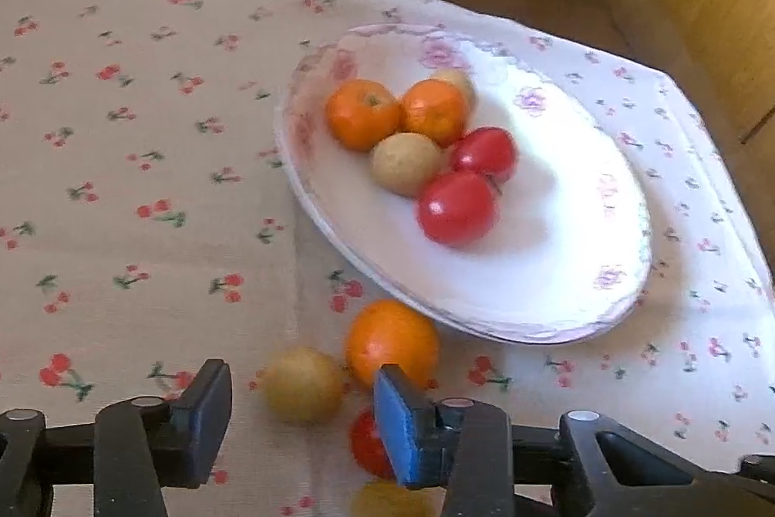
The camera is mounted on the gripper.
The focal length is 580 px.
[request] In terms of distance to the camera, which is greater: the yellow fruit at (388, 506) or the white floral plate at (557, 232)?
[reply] the white floral plate
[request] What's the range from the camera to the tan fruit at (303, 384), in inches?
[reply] around 7.2 inches
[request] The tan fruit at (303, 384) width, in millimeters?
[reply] around 29 millimeters
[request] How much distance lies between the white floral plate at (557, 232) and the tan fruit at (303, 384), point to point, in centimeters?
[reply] around 15.8 centimeters
